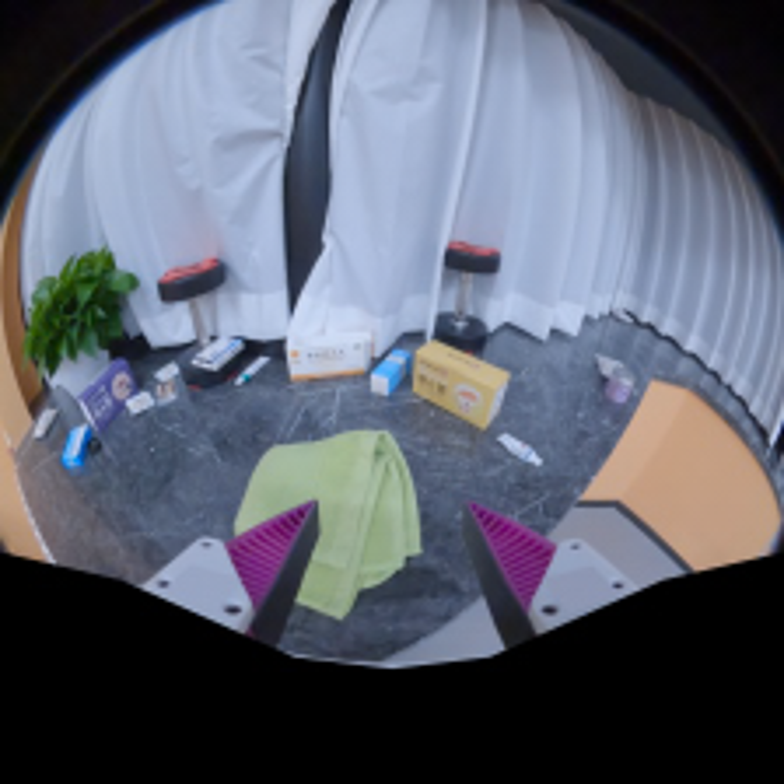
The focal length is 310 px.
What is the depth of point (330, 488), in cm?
34.9
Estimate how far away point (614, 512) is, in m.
1.276
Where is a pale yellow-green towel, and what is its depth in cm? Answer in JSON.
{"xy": [362, 484], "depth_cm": 34.5}
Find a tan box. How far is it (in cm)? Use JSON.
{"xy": [470, 386], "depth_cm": 52.1}
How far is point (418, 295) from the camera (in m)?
0.724
